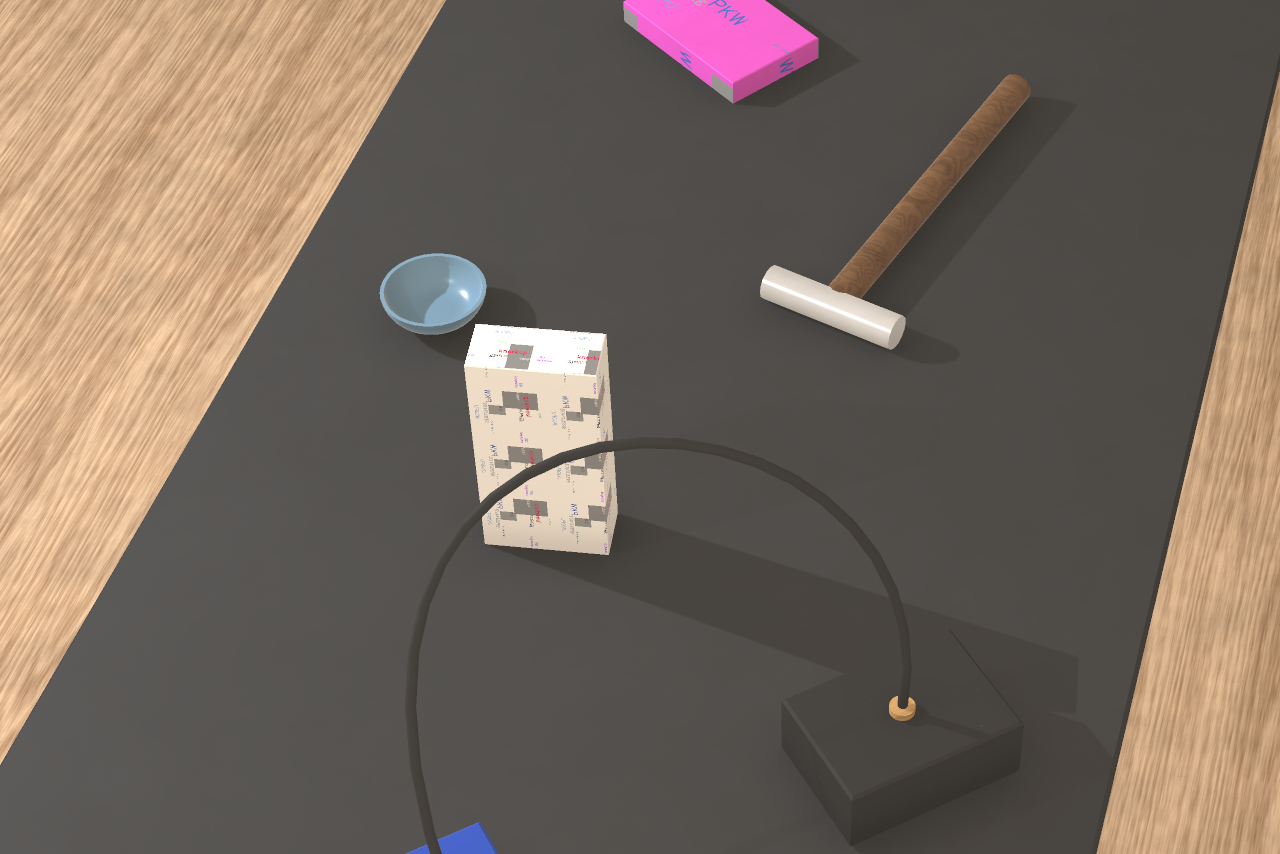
The range from the camera to the bowl at (433, 293) is 6.8 ft.
The box at (725, 40) sits 7.4 ft from the camera.
The surface at (422, 786) and the surface at (882, 9) differ in depth, and the closer of them is the surface at (422, 786).
The surface at (573, 323) lies at roughly 6.7 ft from the camera.
The photo places the hammer at (895, 232) at a depth of 6.8 ft.
In this image, the depth of the surface at (746, 689) is roughly 5.9 ft.
